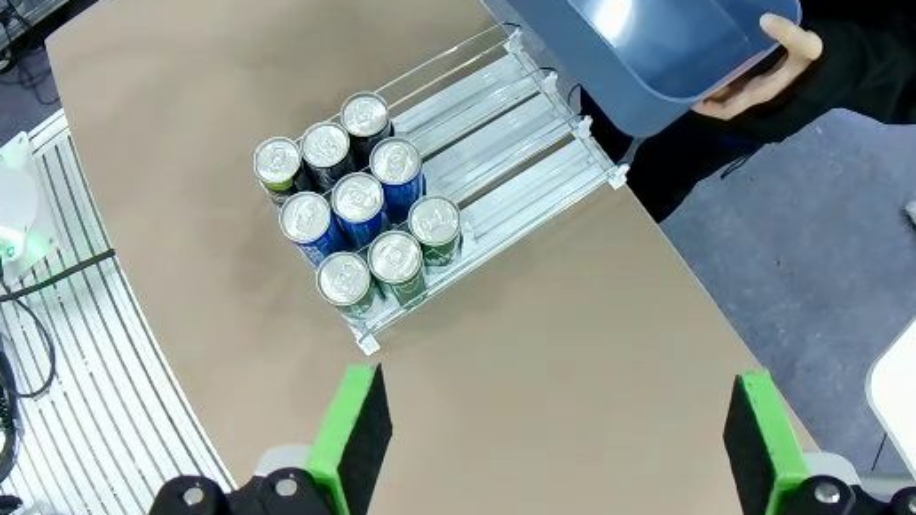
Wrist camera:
How wide should I open the fingers to get around the green can at (x=394, y=253)? Give it in inches. Number only. 1.8
Along the viewing direction, how far away is the green can at (x=394, y=253)? Give it in inches. Number only. 23.4
